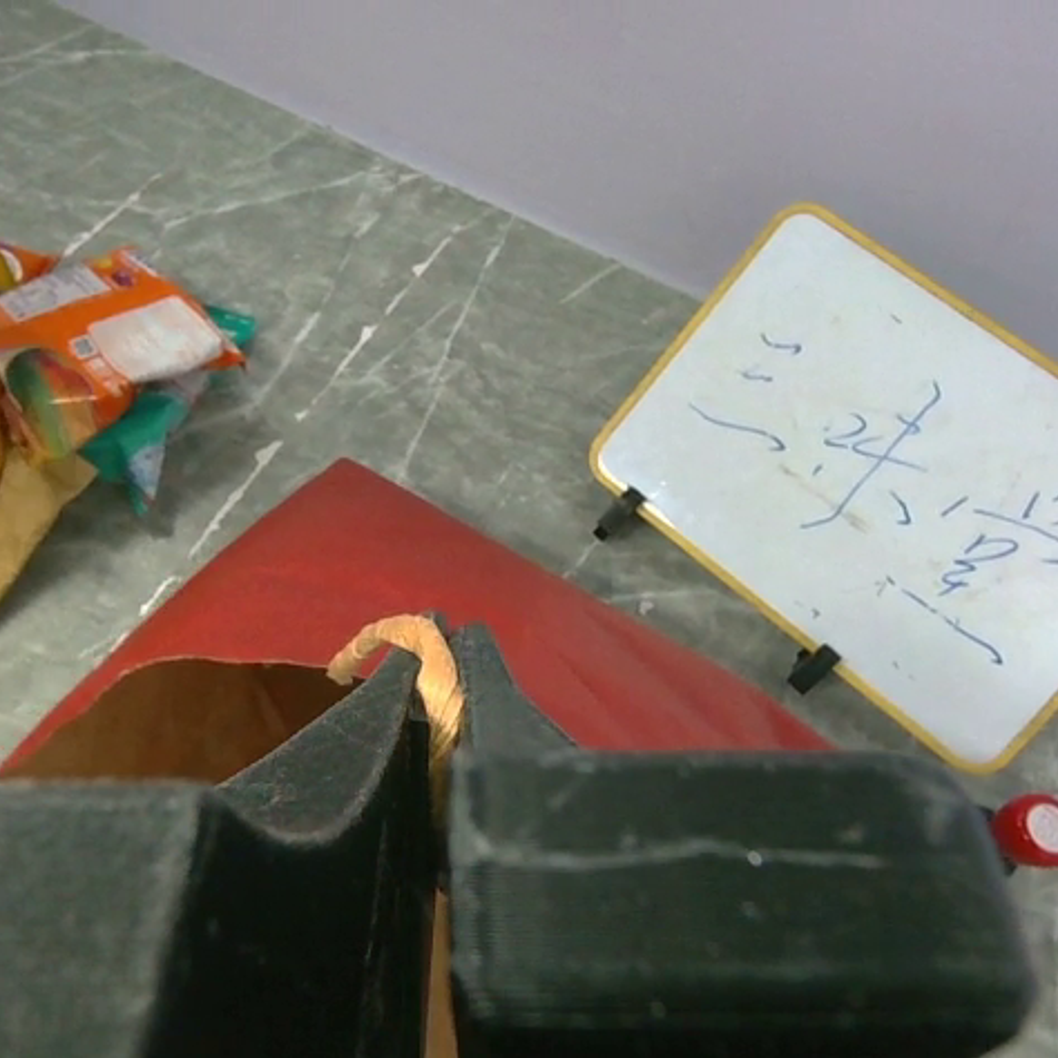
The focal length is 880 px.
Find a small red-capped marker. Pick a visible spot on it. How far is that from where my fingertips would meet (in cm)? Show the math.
Where the fingertips would meet: at (467, 628), depth ≈ 14.9 cm
Small red-capped marker: at (1036, 831), depth ≈ 42.8 cm
Ahead = object depth - fingertip depth = 42.8 - 14.9 = 27.9 cm
Right of the fingertips ≈ 27.5 cm
Down from the fingertips ≈ 13.2 cm
Straight-line distance = √(ahead² + right² + down²) = √(27.9² + 27.5² + 13.2²) = 41.3 cm
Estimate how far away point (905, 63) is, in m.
0.484
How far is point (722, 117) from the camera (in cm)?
56.1
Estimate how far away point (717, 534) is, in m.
0.531
